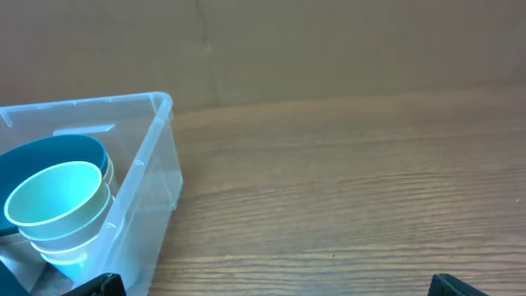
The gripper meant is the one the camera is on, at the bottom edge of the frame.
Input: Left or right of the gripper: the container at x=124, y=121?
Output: Left
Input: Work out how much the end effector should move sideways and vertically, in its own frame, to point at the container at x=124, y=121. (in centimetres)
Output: Left 21.5 cm / down 4.8 cm
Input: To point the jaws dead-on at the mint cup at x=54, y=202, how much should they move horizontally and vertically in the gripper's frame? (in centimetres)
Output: Left 21.5 cm / down 8.2 cm
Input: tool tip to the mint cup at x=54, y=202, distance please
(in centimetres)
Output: About 30.4 cm
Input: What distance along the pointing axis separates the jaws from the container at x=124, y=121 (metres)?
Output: About 0.377 m
